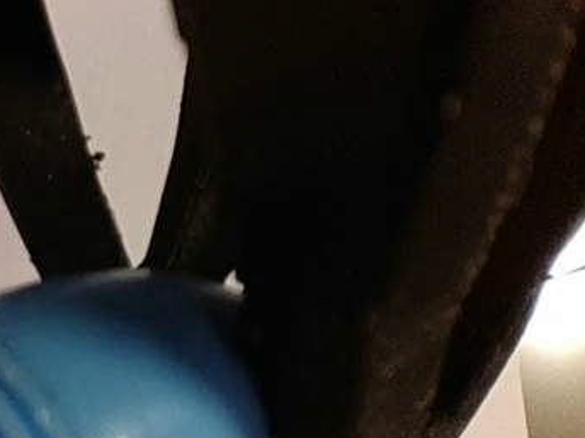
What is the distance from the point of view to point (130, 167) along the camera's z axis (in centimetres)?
60.1

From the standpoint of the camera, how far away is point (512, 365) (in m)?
0.670

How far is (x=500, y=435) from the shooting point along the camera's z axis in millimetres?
650

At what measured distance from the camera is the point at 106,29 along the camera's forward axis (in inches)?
24.43

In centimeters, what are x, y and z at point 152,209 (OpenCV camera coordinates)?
(-14.6, -0.9, 59.9)

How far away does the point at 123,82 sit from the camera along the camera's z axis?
0.615 metres

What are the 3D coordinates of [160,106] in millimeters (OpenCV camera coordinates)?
(-143, -124, 622)

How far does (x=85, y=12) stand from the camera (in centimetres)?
61.8

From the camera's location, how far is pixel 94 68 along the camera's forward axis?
609 mm

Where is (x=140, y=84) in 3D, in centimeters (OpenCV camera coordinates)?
(-16.6, -15.0, 62.0)

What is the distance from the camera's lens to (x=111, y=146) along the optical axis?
1.965 ft

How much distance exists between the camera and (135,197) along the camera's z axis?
0.596 meters
